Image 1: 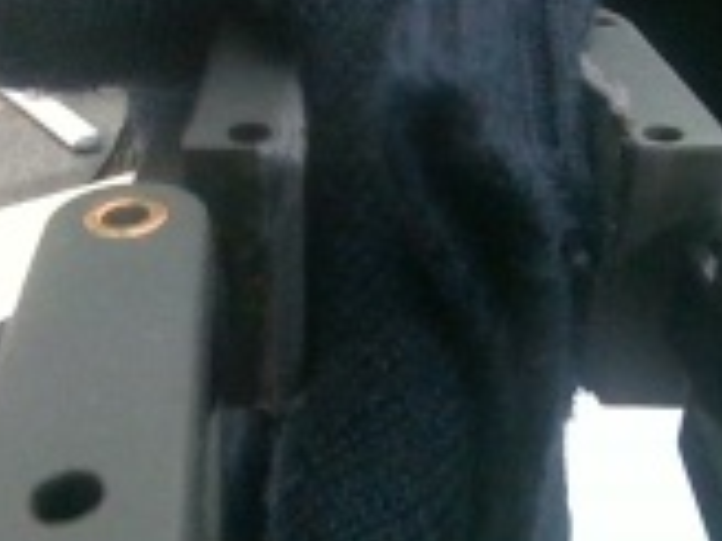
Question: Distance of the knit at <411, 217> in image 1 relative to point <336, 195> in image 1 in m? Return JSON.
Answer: {"result_m": 0.008}

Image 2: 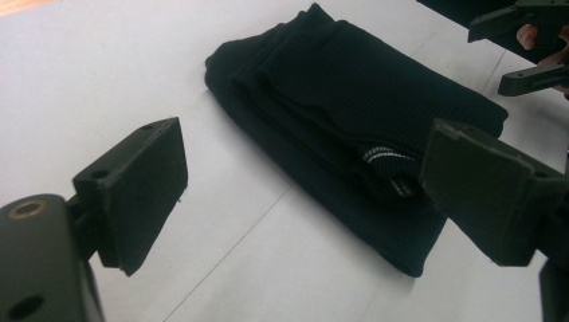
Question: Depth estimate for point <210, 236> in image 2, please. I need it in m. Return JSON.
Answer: {"result_m": 0.194}

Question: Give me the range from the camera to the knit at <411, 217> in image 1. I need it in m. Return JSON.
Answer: {"result_m": 0.091}

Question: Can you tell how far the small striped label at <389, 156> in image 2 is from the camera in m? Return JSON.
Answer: {"result_m": 0.188}

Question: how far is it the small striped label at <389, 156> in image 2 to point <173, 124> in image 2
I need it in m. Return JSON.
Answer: {"result_m": 0.141}

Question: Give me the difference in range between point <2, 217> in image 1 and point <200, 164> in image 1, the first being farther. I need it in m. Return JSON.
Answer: {"result_m": 0.540}

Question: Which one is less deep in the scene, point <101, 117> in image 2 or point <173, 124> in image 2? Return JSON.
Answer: {"result": "point <173, 124> in image 2"}

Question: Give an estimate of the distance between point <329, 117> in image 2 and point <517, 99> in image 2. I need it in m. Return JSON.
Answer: {"result_m": 0.286}

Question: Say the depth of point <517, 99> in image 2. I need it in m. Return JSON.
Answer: {"result_m": 0.353}

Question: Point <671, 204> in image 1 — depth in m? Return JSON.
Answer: {"result_m": 0.088}

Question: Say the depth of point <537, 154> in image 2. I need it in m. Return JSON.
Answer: {"result_m": 0.303}

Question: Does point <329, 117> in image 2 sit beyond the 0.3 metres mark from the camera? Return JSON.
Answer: {"result": false}

